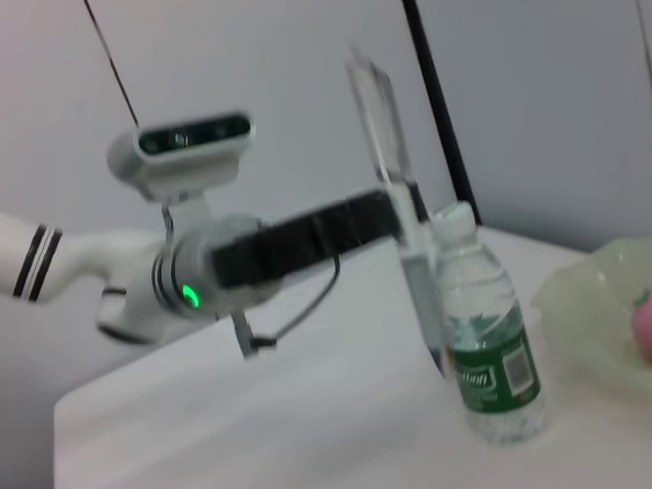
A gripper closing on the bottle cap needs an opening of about 1.1 in.
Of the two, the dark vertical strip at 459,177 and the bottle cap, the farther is the dark vertical strip.
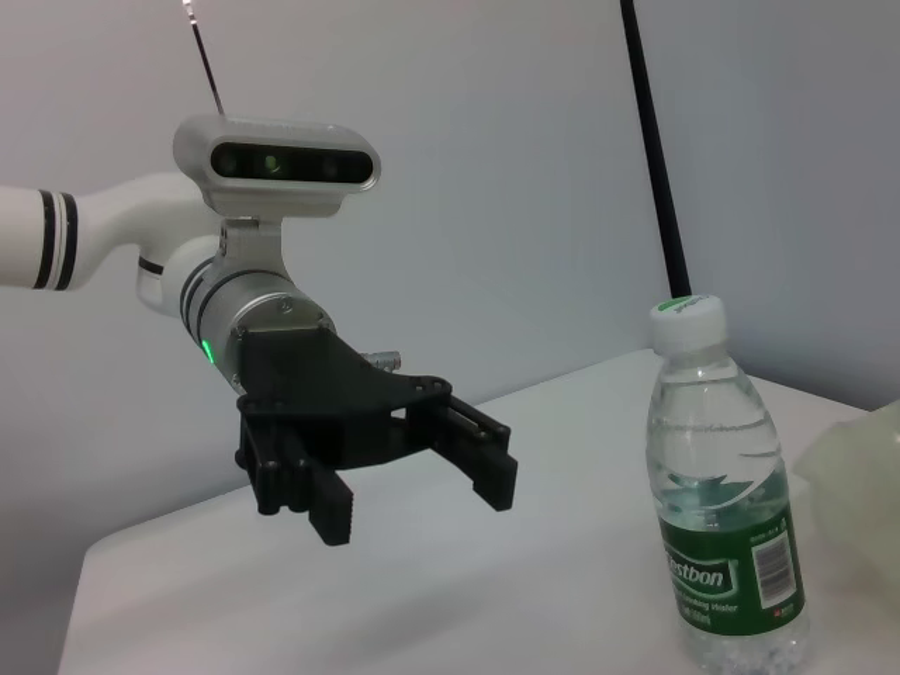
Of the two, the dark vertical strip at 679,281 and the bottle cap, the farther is the dark vertical strip.
